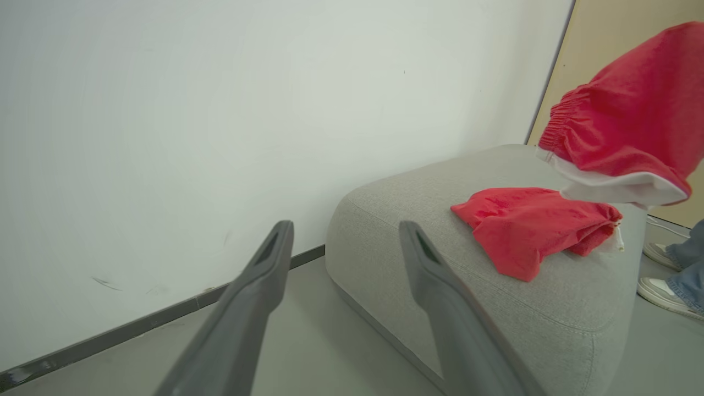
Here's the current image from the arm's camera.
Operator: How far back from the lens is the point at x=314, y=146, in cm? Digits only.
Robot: 77.1
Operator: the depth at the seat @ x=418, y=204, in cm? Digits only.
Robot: 57.5
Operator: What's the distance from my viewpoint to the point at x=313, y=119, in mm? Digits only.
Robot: 733
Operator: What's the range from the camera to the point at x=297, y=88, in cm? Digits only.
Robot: 66.8
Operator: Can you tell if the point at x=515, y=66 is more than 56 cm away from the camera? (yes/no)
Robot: yes
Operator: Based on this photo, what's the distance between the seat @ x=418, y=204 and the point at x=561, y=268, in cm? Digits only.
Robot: 27.2
